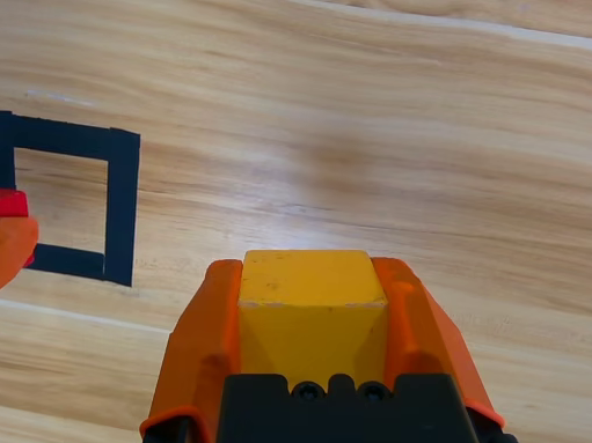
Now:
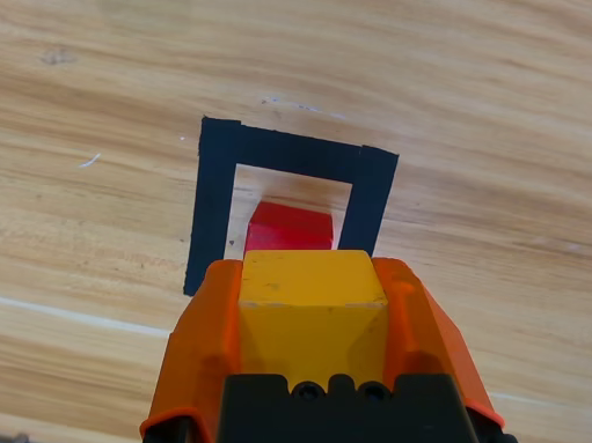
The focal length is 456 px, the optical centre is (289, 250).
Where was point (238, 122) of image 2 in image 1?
[9, 112]
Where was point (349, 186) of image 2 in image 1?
[105, 163]
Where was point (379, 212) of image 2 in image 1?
[133, 184]
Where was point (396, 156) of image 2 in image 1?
[138, 135]
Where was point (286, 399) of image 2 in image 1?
on the gripper
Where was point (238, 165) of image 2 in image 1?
[15, 149]
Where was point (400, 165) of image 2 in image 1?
[143, 143]
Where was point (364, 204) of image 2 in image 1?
[120, 178]
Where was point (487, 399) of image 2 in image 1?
on the gripper
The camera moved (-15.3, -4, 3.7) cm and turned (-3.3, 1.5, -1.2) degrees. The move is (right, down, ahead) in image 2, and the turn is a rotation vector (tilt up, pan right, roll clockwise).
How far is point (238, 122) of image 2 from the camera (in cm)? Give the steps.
Same point in image 1: (9, 112)
Lens distortion: small
Corrected for the turn = (9, 112) rotated by (3.3, -1.5, 1.2) degrees = (-10, 74)
Disparity in x = -10 - 238 = -248 px
Pixels from centre = -10 - 289 = -299 px
Depth = (focal length * move right - pixels from centre * move ahead) / disparity = (456 * (-15.3) - (-299) * 3.7) / (-248) = (-6976.8 - (-1106.3)) / (-248) = -5870.5 / (-248) = 23.7 cm
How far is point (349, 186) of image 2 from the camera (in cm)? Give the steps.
Same point in image 1: (105, 163)
Lens distortion: small
Corrected for the turn = (105, 163) rotated by (3.3, -1.5, 1.2) degrees = (91, 130)
Disparity in x = 91 - 349 = -258 px
Pixels from centre = 91 - 289 = -198 px
Depth = (focal length * move right - pixels from centre * move ahead) / disparity = (456 * (-15.3) - (-198) * 3.7) / (-258) = (-6976.8 - (-732.6)) / (-258) = -6244.2 / (-258) = 24.2 cm
